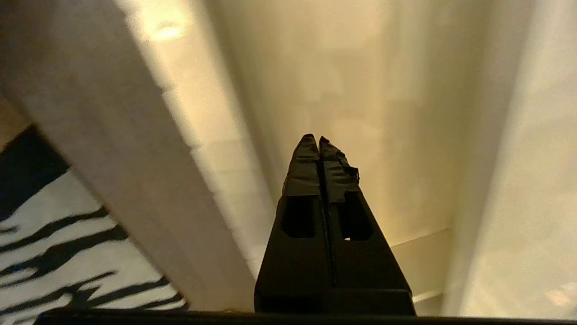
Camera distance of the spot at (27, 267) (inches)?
22.8 in
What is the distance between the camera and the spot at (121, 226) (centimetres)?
61.4 cm
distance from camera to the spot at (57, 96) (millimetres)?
468 mm
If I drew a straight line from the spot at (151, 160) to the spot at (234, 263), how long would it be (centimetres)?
36.1 cm
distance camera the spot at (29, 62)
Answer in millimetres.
438 mm
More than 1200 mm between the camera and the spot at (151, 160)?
No
